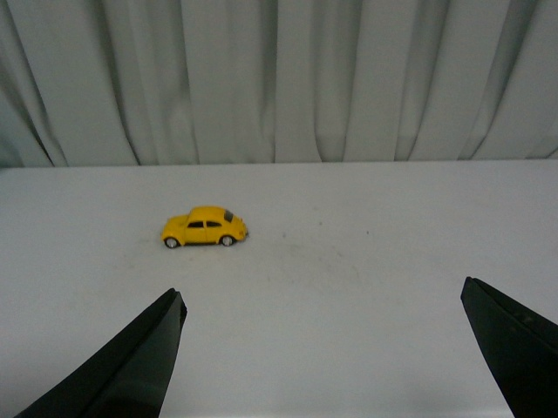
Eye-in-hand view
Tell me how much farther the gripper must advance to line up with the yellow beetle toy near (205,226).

about 12.6 in

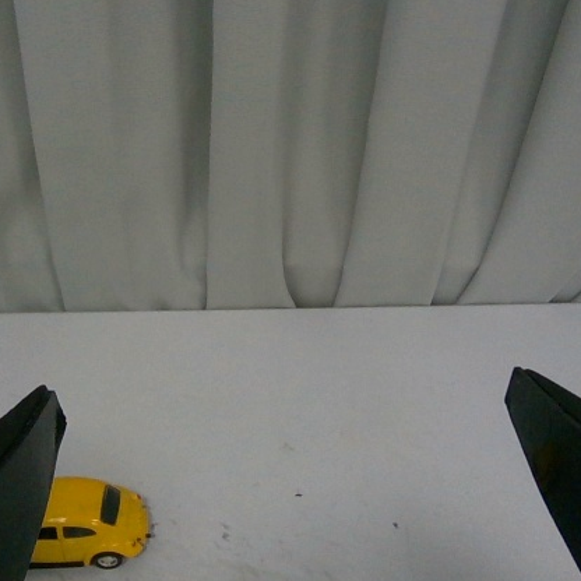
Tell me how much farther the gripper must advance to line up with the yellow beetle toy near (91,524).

about 5.1 in

